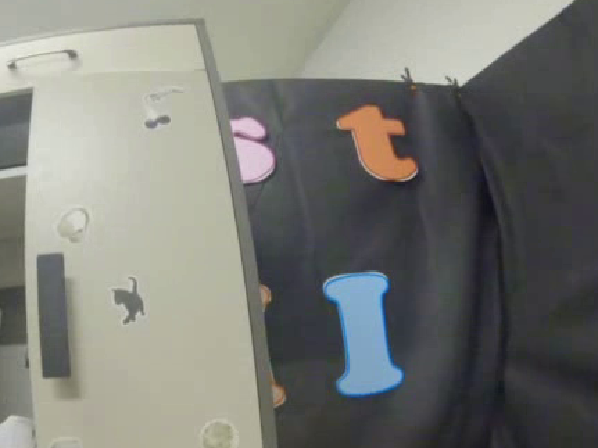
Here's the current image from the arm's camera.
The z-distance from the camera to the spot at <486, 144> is 126.1 cm.
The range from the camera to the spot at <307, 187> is 112.1 cm.
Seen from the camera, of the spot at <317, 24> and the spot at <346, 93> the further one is the spot at <317, 24>.
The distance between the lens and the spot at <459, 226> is 115.5 cm.
